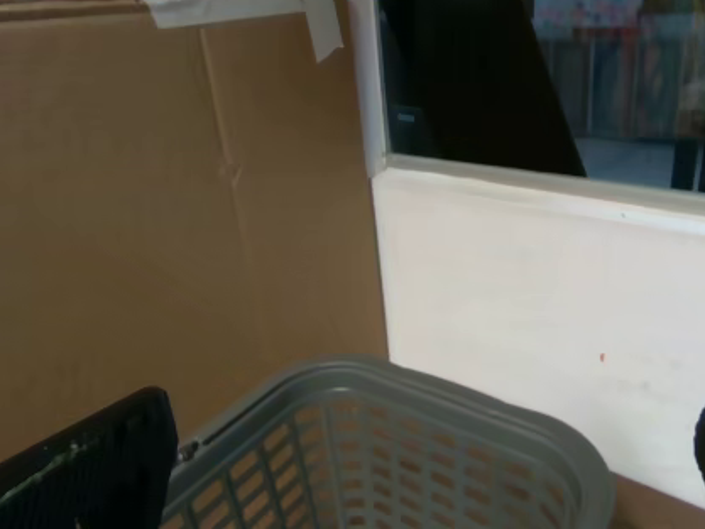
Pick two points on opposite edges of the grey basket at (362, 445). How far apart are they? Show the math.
Actual size: about 30.1 cm
Edges: (191, 442), (587, 442)
Size in the image = 587 - 191 = 396 px
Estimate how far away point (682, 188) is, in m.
0.602
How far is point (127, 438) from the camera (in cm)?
8.7
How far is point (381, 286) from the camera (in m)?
0.857
